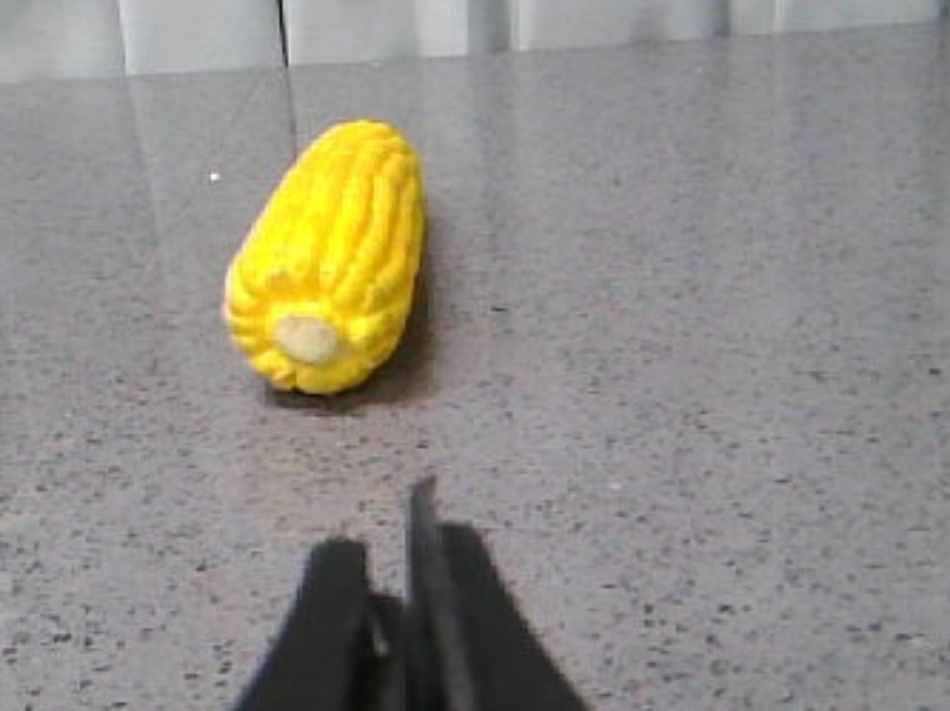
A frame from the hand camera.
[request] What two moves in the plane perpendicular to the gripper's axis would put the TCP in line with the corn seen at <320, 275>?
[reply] 19 mm left; 64 mm down
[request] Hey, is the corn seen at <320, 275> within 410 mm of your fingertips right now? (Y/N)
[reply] Y
